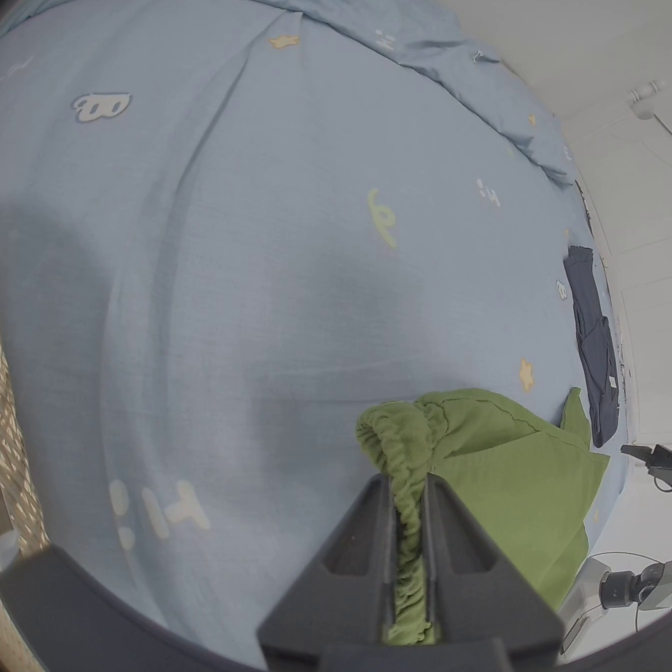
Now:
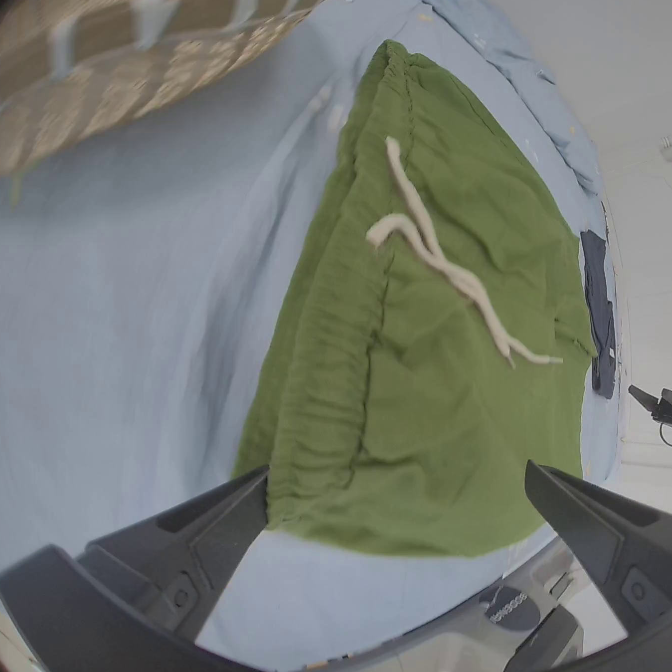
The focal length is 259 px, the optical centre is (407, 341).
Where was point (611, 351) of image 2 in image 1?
[612, 378]
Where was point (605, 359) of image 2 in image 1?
[606, 400]
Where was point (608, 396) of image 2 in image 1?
[612, 433]
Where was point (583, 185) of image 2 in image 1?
[555, 180]
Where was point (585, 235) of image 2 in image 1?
[569, 262]
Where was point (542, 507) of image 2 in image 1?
on the gripper
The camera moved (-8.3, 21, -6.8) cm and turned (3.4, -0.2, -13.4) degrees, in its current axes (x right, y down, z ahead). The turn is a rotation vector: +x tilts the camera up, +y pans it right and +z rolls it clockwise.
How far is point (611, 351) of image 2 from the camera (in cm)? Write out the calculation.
In image 1: (612, 378)
Lens distortion: too large to triangulate
Depth by eye ≈ 57.6 cm
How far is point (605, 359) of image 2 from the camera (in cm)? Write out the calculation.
In image 1: (606, 400)
Lens distortion: too large to triangulate
Depth by eye ≈ 52.1 cm
